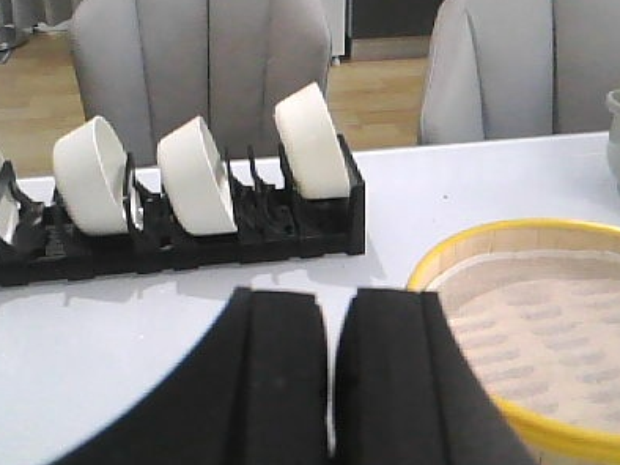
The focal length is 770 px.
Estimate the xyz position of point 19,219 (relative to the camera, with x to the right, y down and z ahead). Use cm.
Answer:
(-28.2, -1.3, 76.4)

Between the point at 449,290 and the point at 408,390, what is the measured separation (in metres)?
0.454

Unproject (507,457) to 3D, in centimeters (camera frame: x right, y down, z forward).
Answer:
(2.0, 2.2, 7.9)

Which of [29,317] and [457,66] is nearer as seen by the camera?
[29,317]

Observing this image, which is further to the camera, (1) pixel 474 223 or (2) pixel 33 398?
(1) pixel 474 223

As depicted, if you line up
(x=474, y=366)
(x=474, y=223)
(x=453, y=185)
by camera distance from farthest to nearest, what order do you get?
1. (x=453, y=185)
2. (x=474, y=223)
3. (x=474, y=366)

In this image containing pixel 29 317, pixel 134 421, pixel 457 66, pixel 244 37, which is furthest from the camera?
pixel 244 37

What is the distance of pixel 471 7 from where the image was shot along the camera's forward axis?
1.107 metres

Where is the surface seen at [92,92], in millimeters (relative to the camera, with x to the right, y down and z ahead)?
(-412, -265, 1459)

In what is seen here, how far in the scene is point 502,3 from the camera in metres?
1.118

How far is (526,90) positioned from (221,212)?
24.52 inches

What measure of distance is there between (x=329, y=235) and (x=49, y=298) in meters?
0.258

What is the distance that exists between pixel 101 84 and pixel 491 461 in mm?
1467

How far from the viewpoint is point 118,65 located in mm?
1467

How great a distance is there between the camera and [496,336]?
505 mm

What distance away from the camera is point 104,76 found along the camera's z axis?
1.453m

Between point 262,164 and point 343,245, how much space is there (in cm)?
21.7

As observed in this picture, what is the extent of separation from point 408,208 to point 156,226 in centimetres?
26.9

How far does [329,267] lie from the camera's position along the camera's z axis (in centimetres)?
74.0

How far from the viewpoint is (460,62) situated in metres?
1.079

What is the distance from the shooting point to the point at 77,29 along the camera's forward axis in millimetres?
1411

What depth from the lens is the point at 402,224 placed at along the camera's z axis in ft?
2.649
